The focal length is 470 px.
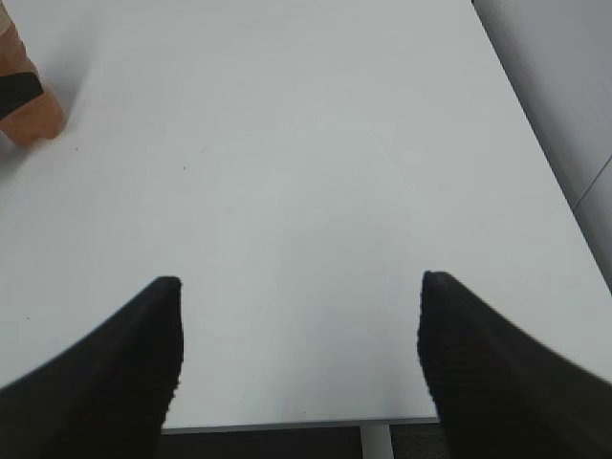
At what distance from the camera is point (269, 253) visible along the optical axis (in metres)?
0.406

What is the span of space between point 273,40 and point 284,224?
0.918 ft

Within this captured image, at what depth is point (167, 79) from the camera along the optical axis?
0.543 metres

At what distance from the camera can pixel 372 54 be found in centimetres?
57.2

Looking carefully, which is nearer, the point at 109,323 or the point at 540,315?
the point at 109,323

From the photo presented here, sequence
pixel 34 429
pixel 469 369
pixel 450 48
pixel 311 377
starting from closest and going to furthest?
1. pixel 34 429
2. pixel 469 369
3. pixel 311 377
4. pixel 450 48

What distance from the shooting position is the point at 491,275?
15.52 inches

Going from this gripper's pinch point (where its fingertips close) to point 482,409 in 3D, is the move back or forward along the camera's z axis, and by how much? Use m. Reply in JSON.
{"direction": "back", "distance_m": 0.036}

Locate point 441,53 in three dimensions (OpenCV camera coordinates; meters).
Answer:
(0.162, -0.193, 0.574)

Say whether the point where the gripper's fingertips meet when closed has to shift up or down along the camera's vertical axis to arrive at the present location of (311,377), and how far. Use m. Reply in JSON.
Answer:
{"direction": "down", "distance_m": 0.096}

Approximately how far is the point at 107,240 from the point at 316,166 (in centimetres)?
20.4

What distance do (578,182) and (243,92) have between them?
1.202ft

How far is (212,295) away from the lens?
1.255 ft

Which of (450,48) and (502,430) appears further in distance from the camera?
(450,48)

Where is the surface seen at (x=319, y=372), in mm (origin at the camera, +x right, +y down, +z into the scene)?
(9, 118, 346)

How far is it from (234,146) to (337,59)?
7.12 inches

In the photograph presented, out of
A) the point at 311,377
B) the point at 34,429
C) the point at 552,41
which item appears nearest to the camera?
the point at 34,429

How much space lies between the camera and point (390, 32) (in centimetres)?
59.9

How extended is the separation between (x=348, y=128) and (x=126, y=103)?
24.5 cm

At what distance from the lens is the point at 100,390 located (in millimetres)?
75

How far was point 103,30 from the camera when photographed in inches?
23.63

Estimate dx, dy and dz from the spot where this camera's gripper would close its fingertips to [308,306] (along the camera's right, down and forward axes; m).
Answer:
(0.001, 0.051, 0.256)

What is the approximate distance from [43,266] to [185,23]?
364 millimetres

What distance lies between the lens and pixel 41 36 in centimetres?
59.1

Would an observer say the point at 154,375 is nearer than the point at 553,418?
No

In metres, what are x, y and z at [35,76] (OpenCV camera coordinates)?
(-0.246, -0.123, 0.428)

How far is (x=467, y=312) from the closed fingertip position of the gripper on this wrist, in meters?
0.042
